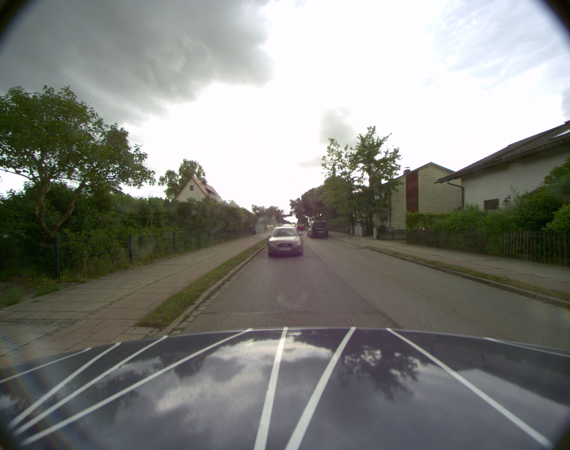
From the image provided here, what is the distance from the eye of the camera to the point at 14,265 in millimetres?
5776

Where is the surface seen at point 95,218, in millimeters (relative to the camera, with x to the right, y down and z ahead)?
(-6421, -296, 6747)

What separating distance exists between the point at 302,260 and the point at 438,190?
79.3ft

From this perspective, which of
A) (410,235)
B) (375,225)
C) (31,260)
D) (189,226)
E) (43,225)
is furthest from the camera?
(375,225)

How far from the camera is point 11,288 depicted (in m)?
4.79

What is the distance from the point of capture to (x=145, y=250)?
7.78 metres

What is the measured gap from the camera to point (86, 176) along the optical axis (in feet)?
18.1

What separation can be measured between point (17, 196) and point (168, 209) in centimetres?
576

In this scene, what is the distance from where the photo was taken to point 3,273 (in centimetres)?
564

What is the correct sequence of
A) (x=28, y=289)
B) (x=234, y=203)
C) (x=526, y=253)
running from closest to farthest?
(x=28, y=289) → (x=526, y=253) → (x=234, y=203)

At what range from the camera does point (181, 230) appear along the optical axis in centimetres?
1101

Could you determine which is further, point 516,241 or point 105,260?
point 516,241

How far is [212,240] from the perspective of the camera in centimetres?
1367

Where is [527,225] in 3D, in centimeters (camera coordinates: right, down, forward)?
(859, -6, 714)

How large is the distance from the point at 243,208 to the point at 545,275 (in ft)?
77.1

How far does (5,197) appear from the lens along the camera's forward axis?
6.15m

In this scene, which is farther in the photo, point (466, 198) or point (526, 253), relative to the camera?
point (466, 198)

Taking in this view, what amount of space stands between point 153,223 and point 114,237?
3.15 meters

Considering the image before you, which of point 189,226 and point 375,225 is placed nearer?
point 189,226

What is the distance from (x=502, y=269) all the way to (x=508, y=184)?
8545mm

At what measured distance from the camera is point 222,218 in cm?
1804

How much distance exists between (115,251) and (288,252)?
244 inches

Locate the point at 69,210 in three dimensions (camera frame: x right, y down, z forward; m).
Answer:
(-6.02, -0.46, 5.55)
